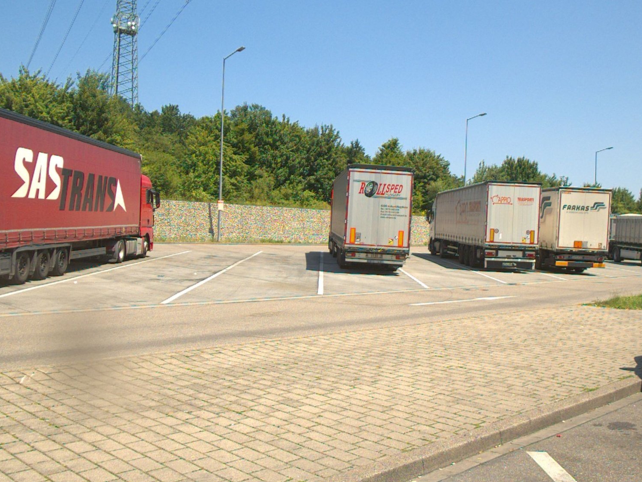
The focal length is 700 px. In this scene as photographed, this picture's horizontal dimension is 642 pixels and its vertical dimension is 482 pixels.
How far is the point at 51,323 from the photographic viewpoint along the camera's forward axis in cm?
1169

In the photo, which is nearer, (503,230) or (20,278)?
(20,278)

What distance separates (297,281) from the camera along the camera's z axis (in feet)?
73.3

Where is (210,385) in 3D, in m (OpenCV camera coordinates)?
(-1.03, 1.28, 6.51)

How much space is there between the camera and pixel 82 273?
21626 mm

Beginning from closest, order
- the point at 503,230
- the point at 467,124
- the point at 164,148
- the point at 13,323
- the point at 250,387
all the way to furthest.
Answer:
the point at 250,387 < the point at 13,323 < the point at 503,230 < the point at 164,148 < the point at 467,124

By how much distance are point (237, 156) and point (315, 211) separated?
747 cm

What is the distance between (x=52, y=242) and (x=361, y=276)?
36.1ft

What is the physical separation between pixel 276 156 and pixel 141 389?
168 feet

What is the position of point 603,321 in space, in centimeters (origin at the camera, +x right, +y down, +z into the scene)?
(500, 137, 1223)

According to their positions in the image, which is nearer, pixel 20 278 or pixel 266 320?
pixel 266 320

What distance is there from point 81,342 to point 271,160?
47414 mm

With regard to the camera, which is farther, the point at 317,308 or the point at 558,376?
the point at 317,308

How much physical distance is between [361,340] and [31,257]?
12.0 meters

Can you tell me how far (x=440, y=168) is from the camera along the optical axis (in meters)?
71.0

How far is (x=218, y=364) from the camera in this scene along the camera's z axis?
755cm

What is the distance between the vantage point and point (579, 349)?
30.3 feet

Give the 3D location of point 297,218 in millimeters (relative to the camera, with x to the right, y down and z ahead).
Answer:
(-1831, -1636, 54340)

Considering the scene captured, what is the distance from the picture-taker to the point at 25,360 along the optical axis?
8.13 metres

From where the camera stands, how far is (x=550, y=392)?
672 centimetres

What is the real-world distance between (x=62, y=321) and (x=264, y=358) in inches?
219

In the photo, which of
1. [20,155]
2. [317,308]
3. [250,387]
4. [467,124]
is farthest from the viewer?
[467,124]

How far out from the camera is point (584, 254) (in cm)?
3303
